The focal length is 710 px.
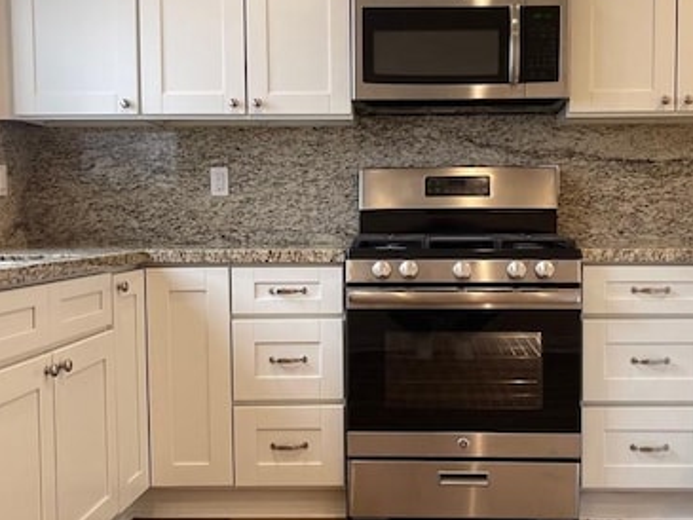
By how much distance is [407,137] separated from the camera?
2722mm

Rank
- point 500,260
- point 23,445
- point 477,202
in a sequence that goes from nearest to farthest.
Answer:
point 23,445 < point 500,260 < point 477,202

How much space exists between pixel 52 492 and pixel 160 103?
4.32 feet

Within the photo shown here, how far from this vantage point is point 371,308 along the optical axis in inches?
88.0

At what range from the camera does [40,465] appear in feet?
5.77

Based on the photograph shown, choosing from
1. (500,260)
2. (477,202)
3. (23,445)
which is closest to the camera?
(23,445)

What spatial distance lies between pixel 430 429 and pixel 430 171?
0.95m

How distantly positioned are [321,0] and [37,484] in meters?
1.69

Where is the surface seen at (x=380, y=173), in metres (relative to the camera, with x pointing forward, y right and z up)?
(2.66, 0.13, 0.33)

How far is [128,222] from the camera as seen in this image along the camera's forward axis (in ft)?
9.40

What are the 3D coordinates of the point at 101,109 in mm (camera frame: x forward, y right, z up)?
(2546, -844, 526)

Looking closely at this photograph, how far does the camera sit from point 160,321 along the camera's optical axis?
2352mm

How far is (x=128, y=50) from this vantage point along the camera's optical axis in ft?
8.22

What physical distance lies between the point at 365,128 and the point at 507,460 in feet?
4.35

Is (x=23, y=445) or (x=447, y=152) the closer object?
(x=23, y=445)

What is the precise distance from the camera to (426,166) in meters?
2.71

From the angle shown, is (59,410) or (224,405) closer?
(59,410)

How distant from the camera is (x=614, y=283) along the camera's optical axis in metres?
2.20

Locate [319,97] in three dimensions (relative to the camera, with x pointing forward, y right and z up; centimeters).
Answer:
(246, -9, 56)

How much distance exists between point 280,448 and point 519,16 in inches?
63.9

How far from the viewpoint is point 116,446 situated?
2166 millimetres

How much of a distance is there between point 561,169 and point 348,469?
1.36m

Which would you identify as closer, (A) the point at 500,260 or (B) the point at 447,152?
(A) the point at 500,260
